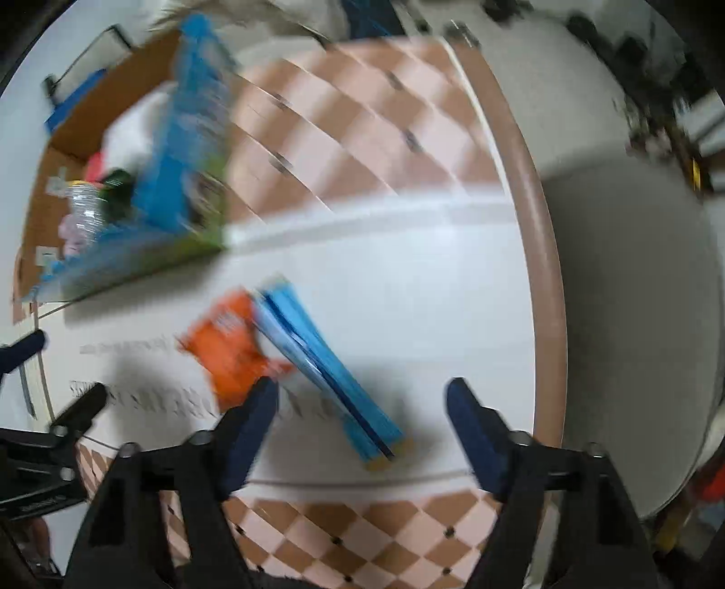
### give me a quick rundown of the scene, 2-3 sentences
A wrist or gripper camera looks down at a table with a white middle and a brown and pale checkered pattern. Two wrappers, one orange and one blue, lie on it near an open box holding assorted items. Black gripper fingers show at the bottom, and a rounded grey surface is off to the right.

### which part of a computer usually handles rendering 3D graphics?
The GPU

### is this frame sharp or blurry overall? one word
Blurry

### Looking at this photo, what's the depth of point (240, 200)? I need it in mm.
about 263 millimetres

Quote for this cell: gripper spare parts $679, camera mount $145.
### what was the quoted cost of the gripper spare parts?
$679

### Quick one: depth of the blue packet at (326, 362)? I need it in mm.
about 248 millimetres

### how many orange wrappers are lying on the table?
Just one

